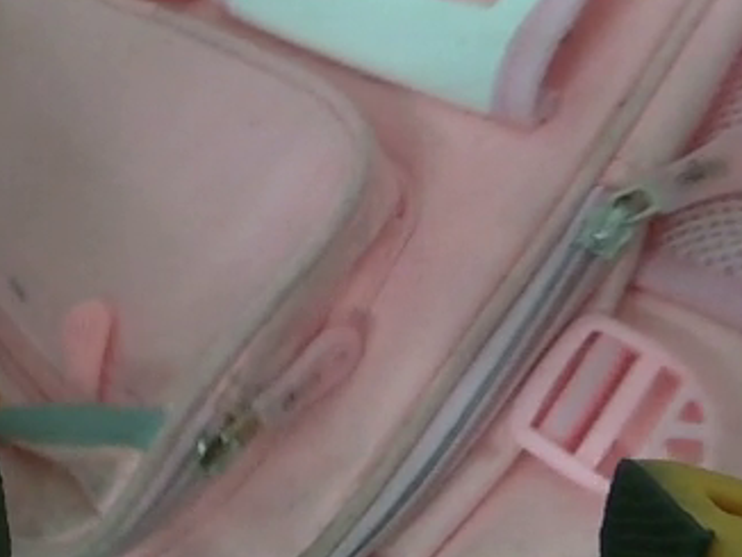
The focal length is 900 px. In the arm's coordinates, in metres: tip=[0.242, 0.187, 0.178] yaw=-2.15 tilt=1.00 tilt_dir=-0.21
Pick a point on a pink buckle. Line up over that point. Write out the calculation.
Pink buckle: pixel (611, 412)
Going straight down, the gripper lands at: (588, 545)
Offset right in the picture ≈ 0.010 m
Offset up in the picture ≈ 0.025 m
Picture right, in the arm's axes = (cos(yaw), sin(yaw)) = (cos(-2.15), sin(-2.15)) = (-0.547, -0.837)
Picture up, in the arm's axes = (-sin(yaw), cos(yaw)) = (0.837, -0.547)
Move = offset right * picture right + offset up * picture up = 0.010 * (-0.547, -0.837) + 0.025 * (0.837, -0.547) = (0.015, -0.022) m
Goal = tip + move = (0.242, 0.187) + (0.015, -0.022) = (0.257, 0.165) m
Distance to move = sqrt(0.015^2 + (-0.022)^2) = 0.027 m
Lined up before the move (within 0.02 m)? 0.027 >= 0.02, so no
